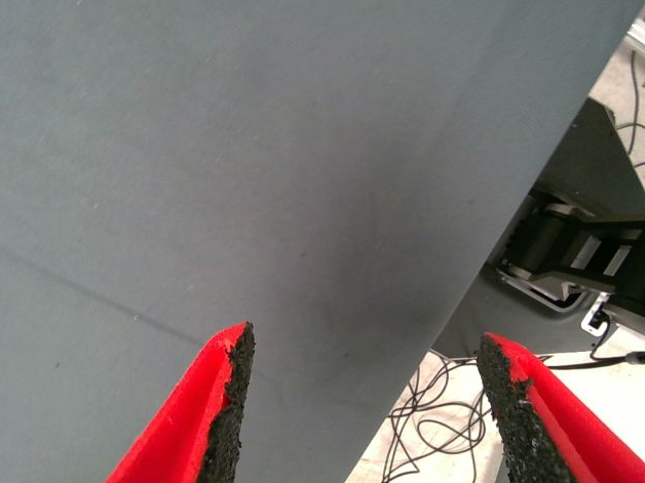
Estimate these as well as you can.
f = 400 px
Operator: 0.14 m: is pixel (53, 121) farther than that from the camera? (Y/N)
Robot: Y
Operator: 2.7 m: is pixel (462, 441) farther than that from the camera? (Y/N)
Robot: N
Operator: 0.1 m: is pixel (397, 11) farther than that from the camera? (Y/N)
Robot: Y
